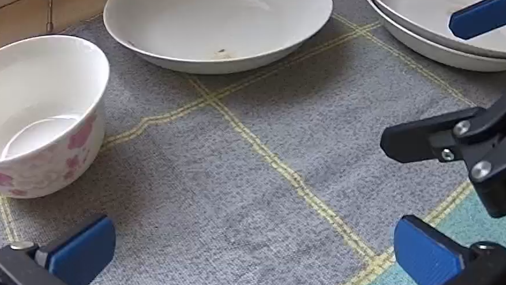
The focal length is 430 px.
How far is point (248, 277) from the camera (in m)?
0.195
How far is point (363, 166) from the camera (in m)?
0.246
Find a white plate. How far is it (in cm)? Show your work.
Pixel: (201, 13)
Edge pixels: (103, 13), (330, 13)
Apparent size = 330 - 103 = 227 px
Real size ≈ 17.7 cm
Depth = focal length · real size / apparent size = 430 · 17.7 / 227 = 33.5 cm
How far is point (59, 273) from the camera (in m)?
0.099
